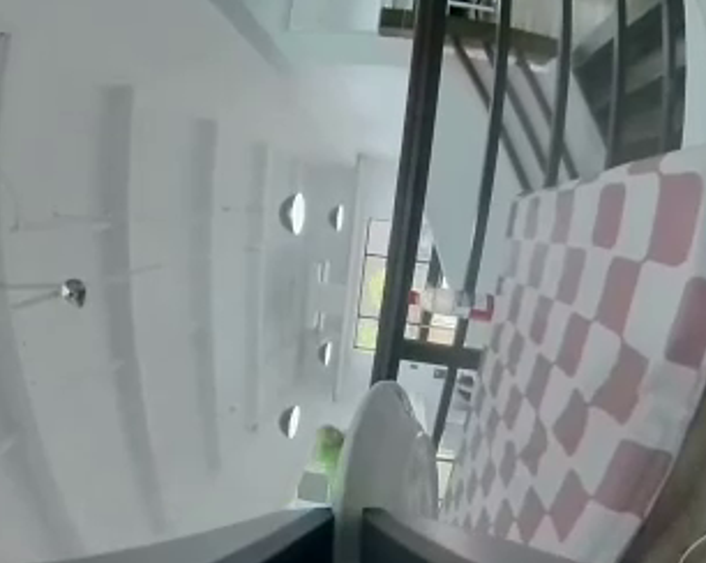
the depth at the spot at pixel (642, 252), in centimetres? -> 33.6
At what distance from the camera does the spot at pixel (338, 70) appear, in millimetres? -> 3237
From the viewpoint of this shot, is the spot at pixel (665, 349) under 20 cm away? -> No.
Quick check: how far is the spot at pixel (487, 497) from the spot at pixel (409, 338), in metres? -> 0.518
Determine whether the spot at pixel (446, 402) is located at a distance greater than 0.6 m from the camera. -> Yes.
